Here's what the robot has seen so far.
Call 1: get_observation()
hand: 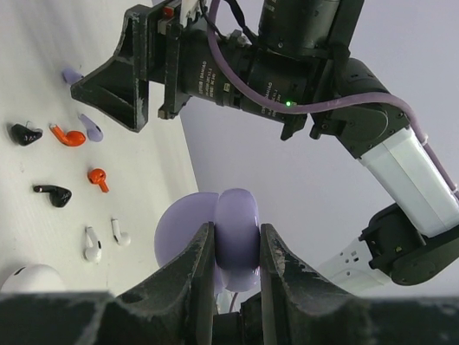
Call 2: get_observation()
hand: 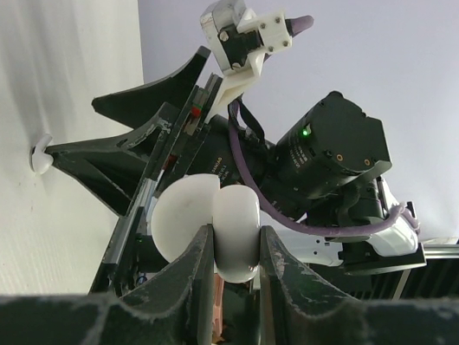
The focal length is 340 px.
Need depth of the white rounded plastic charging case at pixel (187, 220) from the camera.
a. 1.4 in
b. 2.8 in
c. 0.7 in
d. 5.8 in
d. 5.8 in
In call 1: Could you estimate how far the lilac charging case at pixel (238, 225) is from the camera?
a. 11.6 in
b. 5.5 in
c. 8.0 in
b. 5.5 in
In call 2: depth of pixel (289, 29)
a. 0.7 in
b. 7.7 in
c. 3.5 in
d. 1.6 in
b. 7.7 in
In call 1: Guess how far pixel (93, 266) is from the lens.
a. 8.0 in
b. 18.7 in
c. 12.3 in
c. 12.3 in
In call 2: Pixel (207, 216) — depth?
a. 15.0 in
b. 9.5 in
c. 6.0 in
c. 6.0 in
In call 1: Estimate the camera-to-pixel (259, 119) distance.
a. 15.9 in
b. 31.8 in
b. 31.8 in
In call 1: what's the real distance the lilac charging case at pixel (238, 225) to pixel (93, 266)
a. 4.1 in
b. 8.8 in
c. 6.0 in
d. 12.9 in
b. 8.8 in
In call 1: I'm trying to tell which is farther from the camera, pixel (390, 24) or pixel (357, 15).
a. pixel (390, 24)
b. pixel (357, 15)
a. pixel (390, 24)
